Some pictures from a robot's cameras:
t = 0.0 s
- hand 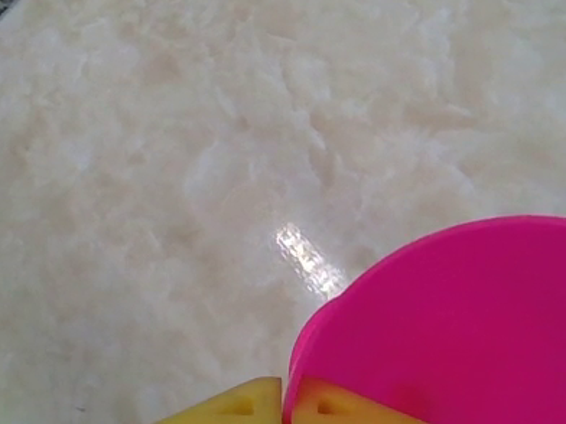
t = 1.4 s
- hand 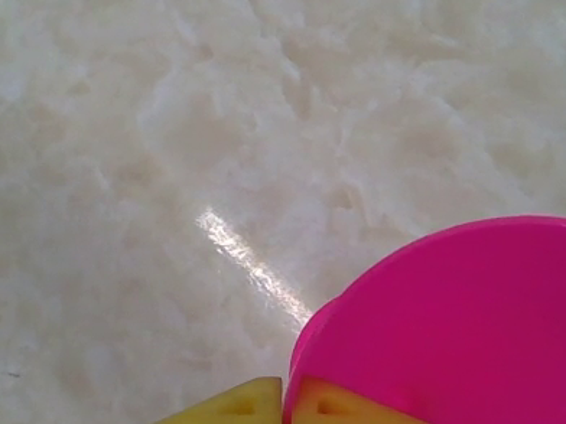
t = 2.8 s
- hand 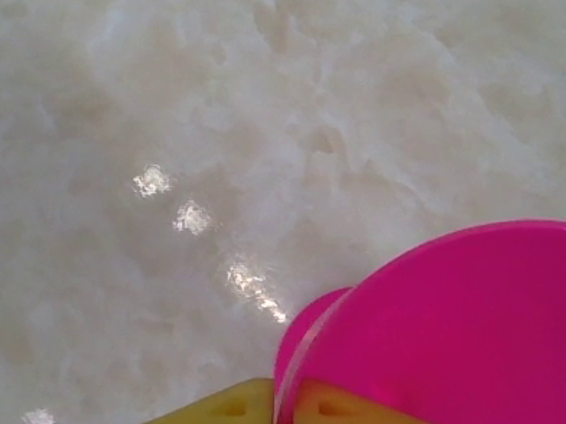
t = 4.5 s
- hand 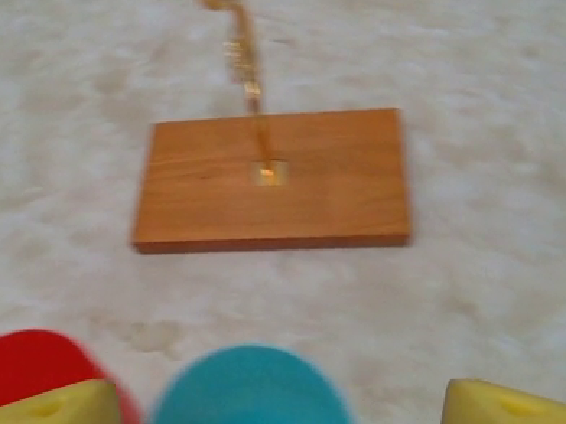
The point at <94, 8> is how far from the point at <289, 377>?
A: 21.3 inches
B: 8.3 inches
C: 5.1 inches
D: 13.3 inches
A
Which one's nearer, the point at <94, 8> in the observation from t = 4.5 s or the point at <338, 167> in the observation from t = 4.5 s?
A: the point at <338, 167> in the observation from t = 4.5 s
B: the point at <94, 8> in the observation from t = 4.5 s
A
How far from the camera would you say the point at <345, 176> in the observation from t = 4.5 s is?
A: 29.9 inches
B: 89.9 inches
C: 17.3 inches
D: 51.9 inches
C
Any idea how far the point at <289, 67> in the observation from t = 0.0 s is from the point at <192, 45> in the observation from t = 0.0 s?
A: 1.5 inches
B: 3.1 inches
B
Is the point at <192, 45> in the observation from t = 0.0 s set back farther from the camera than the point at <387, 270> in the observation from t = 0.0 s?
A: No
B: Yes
B
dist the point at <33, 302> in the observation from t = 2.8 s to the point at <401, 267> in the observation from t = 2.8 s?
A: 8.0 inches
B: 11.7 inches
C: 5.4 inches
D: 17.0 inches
A
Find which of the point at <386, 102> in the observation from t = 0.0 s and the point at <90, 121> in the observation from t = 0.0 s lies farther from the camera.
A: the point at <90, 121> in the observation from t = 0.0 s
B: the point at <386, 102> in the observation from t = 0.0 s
A
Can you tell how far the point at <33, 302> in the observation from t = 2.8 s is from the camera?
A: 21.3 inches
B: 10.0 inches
B
